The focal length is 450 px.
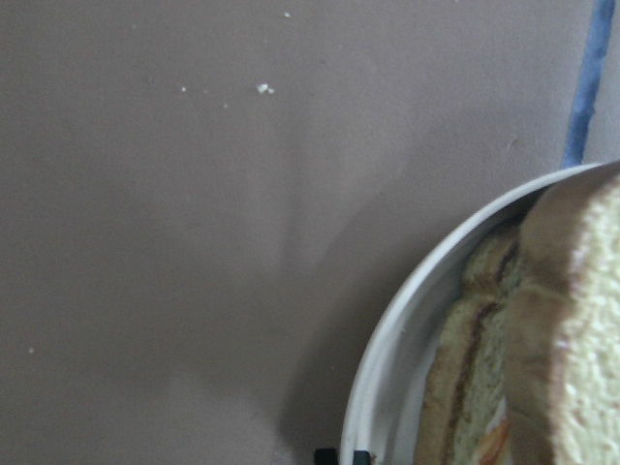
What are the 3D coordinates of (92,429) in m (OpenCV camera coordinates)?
(-0.072, 0.064, 0.149)

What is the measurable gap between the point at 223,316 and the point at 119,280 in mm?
35

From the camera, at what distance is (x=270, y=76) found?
0.146 m

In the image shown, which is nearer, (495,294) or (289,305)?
(495,294)

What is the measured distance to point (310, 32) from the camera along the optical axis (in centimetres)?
14.8

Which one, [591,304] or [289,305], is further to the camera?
[289,305]

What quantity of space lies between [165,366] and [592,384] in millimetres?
124

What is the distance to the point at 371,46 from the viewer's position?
0.153m

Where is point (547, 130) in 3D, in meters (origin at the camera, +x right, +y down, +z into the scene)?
(0.091, -0.040, 0.172)

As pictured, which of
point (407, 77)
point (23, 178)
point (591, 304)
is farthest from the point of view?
point (407, 77)

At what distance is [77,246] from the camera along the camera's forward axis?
140 mm

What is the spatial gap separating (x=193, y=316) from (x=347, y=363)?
58 mm

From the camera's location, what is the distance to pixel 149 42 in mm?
137

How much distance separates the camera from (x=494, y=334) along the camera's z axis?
13.3cm

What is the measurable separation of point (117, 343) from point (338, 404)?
0.265 ft

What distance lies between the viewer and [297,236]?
155 mm

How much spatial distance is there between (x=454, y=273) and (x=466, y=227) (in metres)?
0.017

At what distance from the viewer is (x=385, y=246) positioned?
163 mm

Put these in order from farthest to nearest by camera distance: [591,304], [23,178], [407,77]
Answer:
1. [407,77]
2. [23,178]
3. [591,304]

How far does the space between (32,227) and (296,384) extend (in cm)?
10.1

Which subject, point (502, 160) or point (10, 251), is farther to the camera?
point (502, 160)

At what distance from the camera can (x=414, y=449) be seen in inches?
5.99

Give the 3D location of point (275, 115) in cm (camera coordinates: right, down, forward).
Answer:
(-1.1, -3.9, 14.8)
